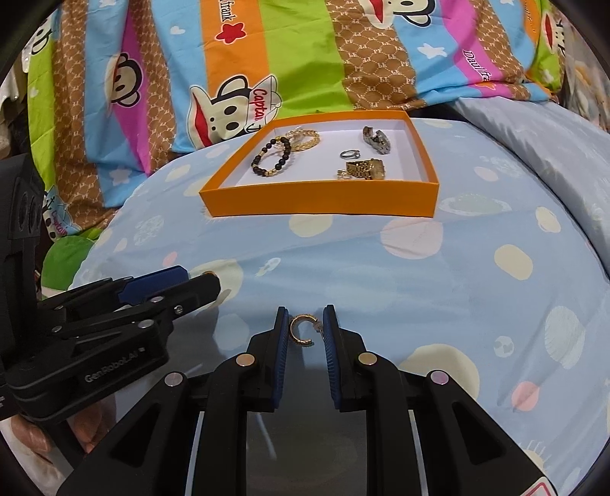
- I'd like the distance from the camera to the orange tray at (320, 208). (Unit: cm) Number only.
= 18.7
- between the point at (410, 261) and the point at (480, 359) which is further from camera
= point at (410, 261)
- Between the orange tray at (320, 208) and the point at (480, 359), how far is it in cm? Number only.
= 15.6
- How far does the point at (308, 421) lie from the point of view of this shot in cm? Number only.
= 9.5
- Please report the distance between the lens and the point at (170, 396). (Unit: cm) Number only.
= 5.6
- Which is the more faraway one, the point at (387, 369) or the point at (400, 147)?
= point at (400, 147)
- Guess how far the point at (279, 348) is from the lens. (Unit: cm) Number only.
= 8.7
